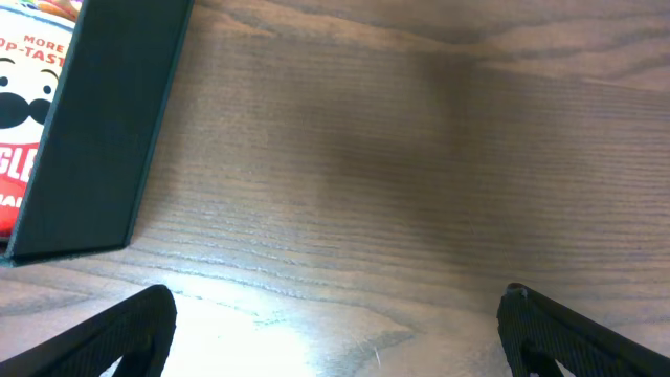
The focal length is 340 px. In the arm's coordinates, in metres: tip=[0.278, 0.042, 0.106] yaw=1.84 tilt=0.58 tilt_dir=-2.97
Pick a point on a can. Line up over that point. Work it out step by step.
Can: at (36, 32)
Going straight down, the gripper lands at: (320, 270)
Gap right in the picture ~ -0.128 m
Gap up in the picture ~ 0.109 m
Picture right, in the arm's axes = (cos(yaw), sin(yaw)) = (cos(1.84), sin(1.84)) = (-0.266, 0.964)
Picture up, in the arm's axes = (-sin(yaw), cos(yaw)) = (-0.964, -0.266)
Move = gap right * picture right + gap up * picture up = -0.128 * (-0.266, 0.964) + 0.109 * (-0.964, -0.266) = (-0.071, -0.152) m
Target = tip + move = (0.278, 0.042) + (-0.071, -0.152) = (0.207, -0.110) m
Distance to move = sqrt((-0.071)**2 + (-0.152)**2) = 0.168 m
Lined up before moving (within 0.02 m)? 0.168 >= 0.02, so no
